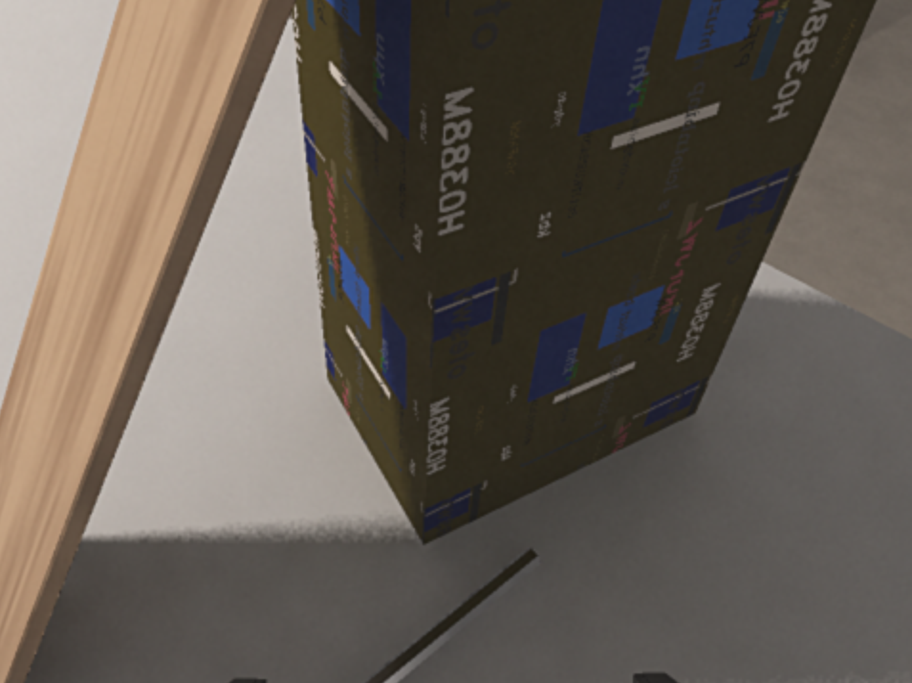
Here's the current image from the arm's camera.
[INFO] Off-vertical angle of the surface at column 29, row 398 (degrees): 29
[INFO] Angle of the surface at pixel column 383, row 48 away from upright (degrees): 0
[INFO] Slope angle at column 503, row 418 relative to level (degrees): 90
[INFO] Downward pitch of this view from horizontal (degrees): 49
